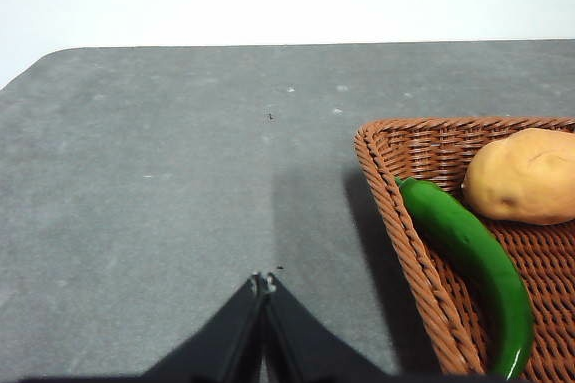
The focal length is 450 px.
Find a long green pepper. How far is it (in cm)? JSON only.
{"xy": [453, 230], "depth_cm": 27.4}
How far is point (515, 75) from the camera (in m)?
0.587
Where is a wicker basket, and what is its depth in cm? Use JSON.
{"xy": [433, 150], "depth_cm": 35.2}
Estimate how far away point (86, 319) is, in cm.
26.9
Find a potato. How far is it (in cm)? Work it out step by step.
Position in the image: (520, 176)
Edges: (518, 132), (518, 220)
Apparent size = 220 - 132 = 88 px
Actual size ~ 6.0 cm
Distance = focal length * actual size / apparent size = 450 * 6.0 / 88 = 30.7 cm
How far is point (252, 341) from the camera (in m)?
0.105
